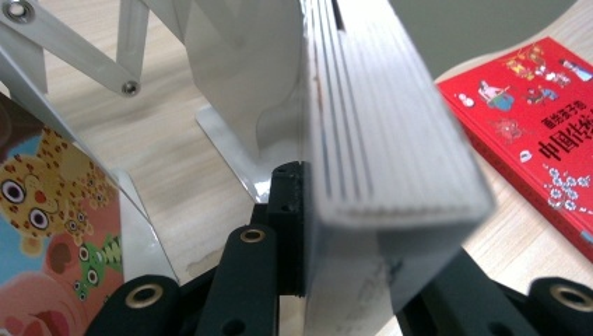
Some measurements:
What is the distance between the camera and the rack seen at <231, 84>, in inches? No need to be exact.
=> 6 inches.
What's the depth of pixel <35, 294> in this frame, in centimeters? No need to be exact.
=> 10 centimeters.
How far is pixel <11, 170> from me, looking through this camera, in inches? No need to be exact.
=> 4 inches.
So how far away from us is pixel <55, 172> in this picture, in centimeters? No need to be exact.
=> 13 centimeters.
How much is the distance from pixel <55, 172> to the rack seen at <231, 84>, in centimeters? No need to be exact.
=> 9 centimeters.
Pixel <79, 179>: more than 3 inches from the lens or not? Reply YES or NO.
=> YES.
